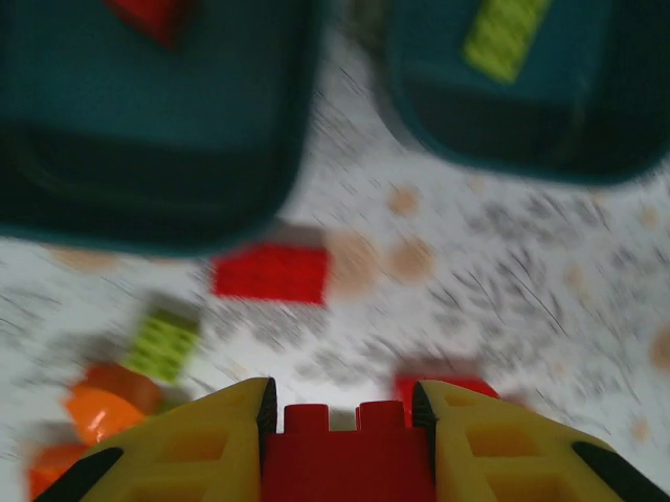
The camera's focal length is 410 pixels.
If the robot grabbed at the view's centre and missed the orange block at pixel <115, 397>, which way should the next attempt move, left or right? left
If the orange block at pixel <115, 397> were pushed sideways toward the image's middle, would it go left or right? right
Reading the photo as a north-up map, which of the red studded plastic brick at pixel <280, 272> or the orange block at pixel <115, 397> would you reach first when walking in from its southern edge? the orange block
